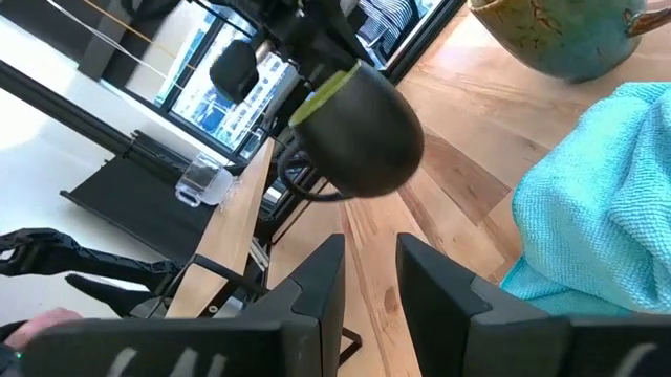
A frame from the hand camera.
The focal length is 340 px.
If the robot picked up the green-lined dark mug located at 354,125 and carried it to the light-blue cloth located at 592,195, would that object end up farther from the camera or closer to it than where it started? closer
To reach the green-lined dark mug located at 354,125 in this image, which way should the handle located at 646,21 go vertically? down
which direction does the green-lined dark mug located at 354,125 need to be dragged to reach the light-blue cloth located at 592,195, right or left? right
